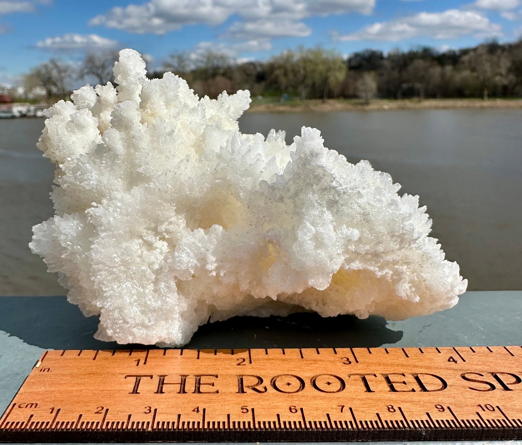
Q: What is the real-world size of the raw crystal specimen at its longest?
A. 6.1 cm
B. 10.8 cm
A: B
Q: Give me the range from the camera to the raw crystal specimen.
A. 17.2 cm
B. 9.8 cm
A: A
